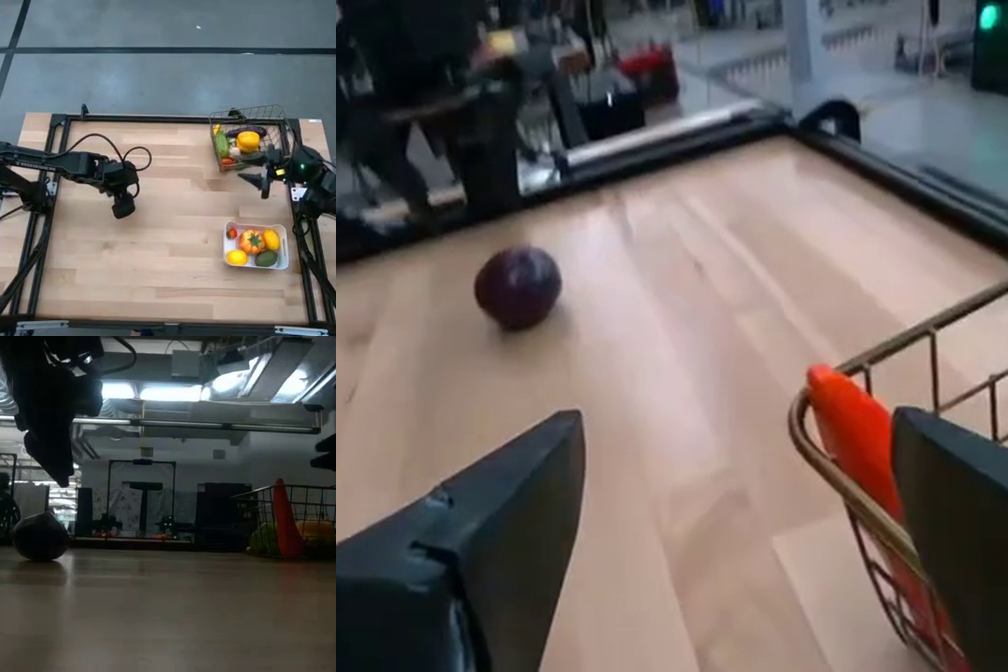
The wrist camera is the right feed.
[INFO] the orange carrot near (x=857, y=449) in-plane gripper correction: 39 millimeters right and 30 millimeters down
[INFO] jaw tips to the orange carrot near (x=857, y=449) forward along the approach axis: 47 millimeters
